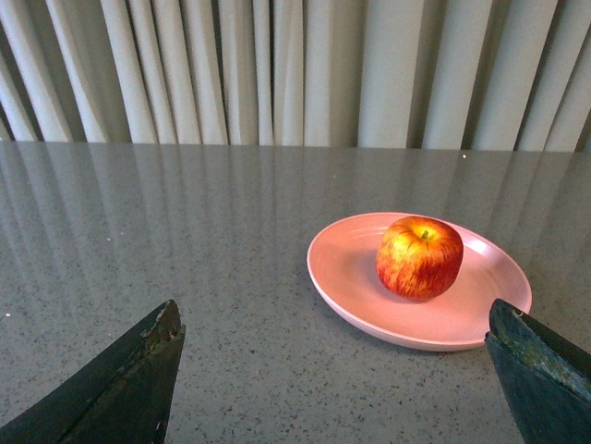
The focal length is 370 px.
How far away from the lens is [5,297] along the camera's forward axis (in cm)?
32.9

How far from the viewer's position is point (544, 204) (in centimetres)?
52.1

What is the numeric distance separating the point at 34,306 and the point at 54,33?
21.76 inches

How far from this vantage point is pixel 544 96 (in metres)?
0.669

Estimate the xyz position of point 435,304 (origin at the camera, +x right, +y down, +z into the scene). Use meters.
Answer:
(0.124, 0.068, 0.325)

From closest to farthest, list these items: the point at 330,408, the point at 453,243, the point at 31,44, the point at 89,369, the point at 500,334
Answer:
the point at 89,369 < the point at 500,334 < the point at 330,408 < the point at 453,243 < the point at 31,44

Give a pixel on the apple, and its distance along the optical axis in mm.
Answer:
[420, 258], 292 mm

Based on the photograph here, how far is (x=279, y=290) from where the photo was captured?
0.343 meters

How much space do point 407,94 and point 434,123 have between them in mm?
85

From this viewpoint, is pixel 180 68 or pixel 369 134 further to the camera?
pixel 369 134

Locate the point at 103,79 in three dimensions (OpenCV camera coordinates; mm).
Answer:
(-357, -276, 681)

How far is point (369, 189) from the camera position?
0.557 m

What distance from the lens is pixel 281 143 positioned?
734 mm

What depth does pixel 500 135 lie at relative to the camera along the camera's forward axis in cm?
71.2

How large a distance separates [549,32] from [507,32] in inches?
2.87

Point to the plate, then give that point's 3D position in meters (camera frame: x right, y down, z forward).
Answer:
(351,288), at (0.052, 0.056, 0.343)

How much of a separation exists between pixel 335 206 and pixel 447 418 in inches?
12.27

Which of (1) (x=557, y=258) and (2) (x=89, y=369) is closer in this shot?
(2) (x=89, y=369)

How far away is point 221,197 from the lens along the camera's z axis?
522mm
